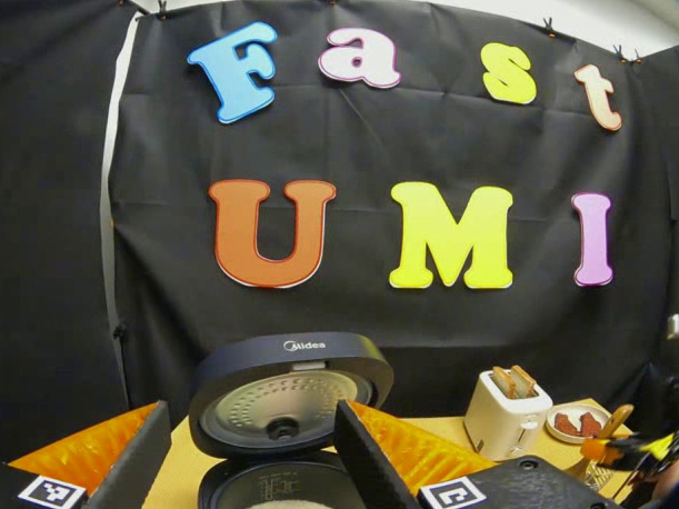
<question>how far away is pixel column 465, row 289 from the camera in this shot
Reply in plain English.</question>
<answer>Roughly 0.868 m.</answer>
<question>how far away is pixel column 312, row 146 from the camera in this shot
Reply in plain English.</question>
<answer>Roughly 0.868 m.</answer>
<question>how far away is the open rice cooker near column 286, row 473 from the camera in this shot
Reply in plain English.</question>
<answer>Roughly 0.392 m.</answer>
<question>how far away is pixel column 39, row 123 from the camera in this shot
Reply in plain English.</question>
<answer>Roughly 0.517 m.</answer>
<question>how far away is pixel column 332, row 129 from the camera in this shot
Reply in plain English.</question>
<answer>Roughly 0.867 m.</answer>
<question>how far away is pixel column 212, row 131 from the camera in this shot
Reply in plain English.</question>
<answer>Roughly 0.852 m.</answer>
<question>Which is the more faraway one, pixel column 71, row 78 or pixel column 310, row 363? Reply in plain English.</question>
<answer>Probably pixel column 71, row 78.</answer>
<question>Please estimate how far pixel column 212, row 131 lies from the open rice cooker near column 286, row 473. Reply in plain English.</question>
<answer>~0.893 m</answer>
